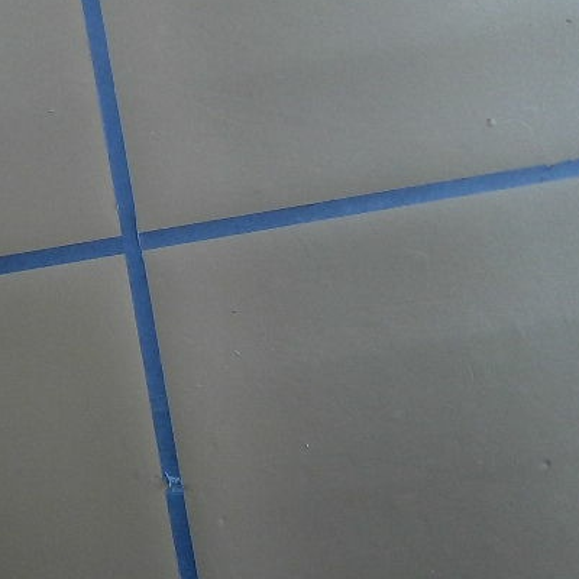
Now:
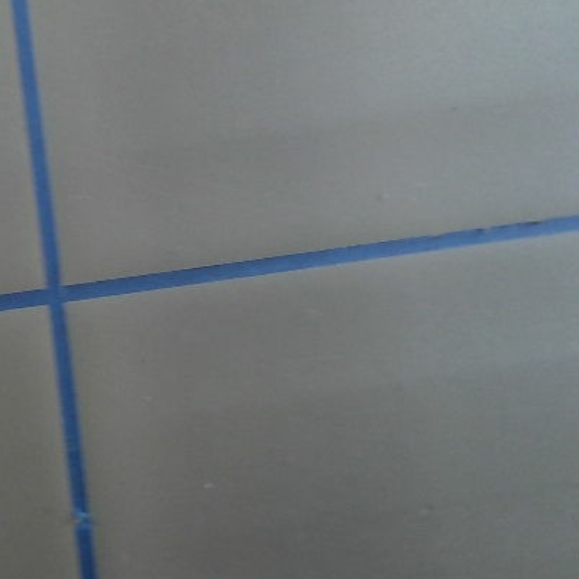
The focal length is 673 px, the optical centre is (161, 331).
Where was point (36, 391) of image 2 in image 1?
[118, 349]
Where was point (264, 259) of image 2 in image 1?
[358, 194]
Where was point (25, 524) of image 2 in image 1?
[113, 492]
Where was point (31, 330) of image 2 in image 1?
[107, 282]
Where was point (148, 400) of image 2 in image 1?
[239, 353]
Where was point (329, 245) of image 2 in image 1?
[428, 176]
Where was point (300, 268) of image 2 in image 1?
[397, 202]
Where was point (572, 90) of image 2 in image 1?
out of view
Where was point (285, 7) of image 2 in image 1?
out of view
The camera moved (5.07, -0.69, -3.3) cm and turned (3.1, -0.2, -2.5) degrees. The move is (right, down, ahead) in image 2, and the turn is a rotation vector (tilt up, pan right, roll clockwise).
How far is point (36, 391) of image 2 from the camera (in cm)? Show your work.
Same point in image 1: (118, 349)
Lens distortion: small
With the camera's turn undone = (118, 349) rotated by (-3.1, 0.2, 2.5) degrees = (119, 384)
Disparity in x = 119 − 36 = 83 px
Pixels from centre = 119 − 161 = -42 px
Depth = (focal length × move right − pixels from centre × move ahead) / disparity = (673 × 5.07 − (-42) × (-3.3)) / 83 = (3412.11 − 138.6) / 83 = 3273.51 / 83 = 39.4 cm
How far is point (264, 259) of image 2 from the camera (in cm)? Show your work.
Same point in image 1: (358, 194)
Lens distortion: small
With the camera's turn undone = (358, 194) rotated by (-3.1, 0.2, 2.5) degrees = (364, 240)
Disparity in x = 364 − 264 = 100 px
Pixels from centre = 364 − 161 = 203 px
Depth = (focal length × move right − pixels from centre × move ahead) / disparity = (673 × 5.07 − 203 × (-3.3)) / 100 = (3412.11 − (-669.9)) / 100 = 4082.01 / 100 = 40.8 cm
